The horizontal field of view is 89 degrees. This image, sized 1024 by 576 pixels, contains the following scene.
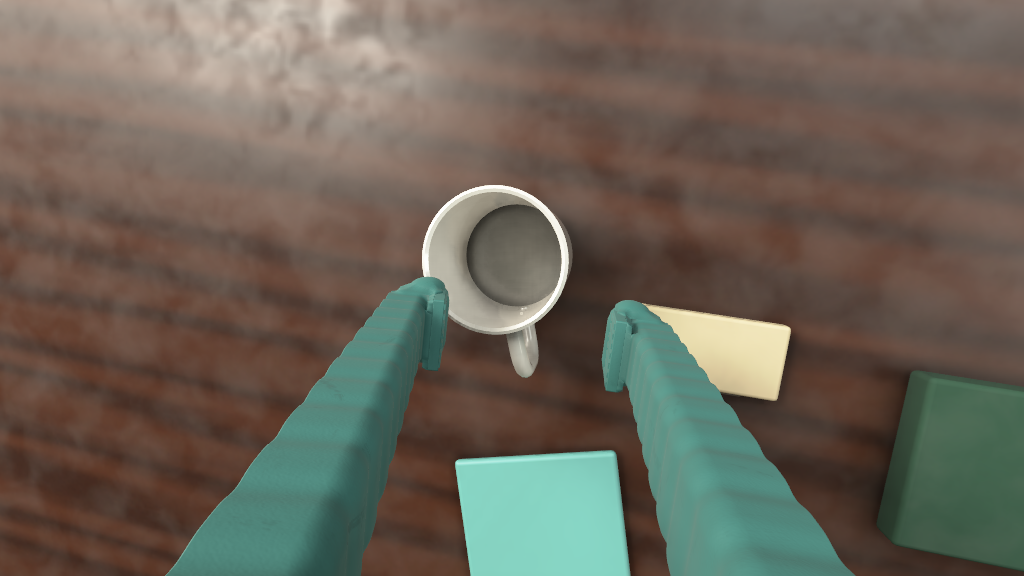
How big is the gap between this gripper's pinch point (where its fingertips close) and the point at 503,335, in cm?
11.4

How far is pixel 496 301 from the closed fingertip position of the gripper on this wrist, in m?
0.11

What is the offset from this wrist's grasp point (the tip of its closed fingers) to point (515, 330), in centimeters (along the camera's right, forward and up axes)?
(-0.6, 1.4, -0.1)

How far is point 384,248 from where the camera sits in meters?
0.42

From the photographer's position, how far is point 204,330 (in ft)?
1.50

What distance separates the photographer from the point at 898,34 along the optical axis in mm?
350

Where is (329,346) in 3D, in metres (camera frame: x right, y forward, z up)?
(-0.153, 0.440, -0.049)

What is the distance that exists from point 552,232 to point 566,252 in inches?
3.54

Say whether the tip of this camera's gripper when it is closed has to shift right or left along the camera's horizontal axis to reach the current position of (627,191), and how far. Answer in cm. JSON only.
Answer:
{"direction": "right", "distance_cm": 7.8}

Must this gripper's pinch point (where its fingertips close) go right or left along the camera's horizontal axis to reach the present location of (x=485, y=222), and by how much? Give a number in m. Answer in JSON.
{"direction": "left", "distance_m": 0.028}

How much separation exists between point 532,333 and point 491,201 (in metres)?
0.10

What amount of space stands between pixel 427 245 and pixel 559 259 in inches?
4.55

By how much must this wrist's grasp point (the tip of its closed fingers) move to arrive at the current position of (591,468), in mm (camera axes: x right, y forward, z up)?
(53, 103, -115)

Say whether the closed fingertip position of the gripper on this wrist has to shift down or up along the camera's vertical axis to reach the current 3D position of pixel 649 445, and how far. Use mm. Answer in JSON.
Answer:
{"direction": "down", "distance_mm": 29}

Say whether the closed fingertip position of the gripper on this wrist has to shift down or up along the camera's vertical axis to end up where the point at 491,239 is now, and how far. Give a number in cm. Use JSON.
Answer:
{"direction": "up", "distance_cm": 6.2}

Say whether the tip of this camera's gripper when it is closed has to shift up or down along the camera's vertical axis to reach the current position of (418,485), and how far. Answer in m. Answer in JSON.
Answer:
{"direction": "down", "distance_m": 0.141}

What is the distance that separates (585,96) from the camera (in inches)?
15.23

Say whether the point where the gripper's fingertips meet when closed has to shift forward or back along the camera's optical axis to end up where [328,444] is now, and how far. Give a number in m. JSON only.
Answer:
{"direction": "back", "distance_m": 0.191}

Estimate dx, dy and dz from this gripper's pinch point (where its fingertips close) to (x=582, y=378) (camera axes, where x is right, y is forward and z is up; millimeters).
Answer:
(47, 105, -45)

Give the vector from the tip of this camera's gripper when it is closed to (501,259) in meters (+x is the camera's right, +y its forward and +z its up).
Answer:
(-0.016, 0.101, 0.047)
